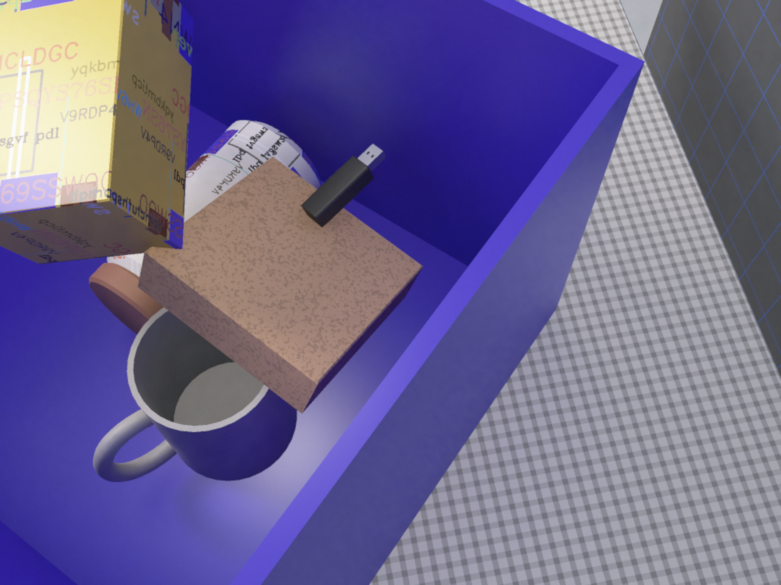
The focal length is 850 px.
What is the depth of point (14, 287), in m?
0.542
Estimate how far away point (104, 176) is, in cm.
34.6
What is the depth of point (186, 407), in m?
0.499
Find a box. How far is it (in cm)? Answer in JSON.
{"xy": [279, 282], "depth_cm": 41.1}
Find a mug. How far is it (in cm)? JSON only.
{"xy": [196, 397], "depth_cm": 50.1}
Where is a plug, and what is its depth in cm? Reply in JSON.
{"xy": [342, 186], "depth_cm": 43.3}
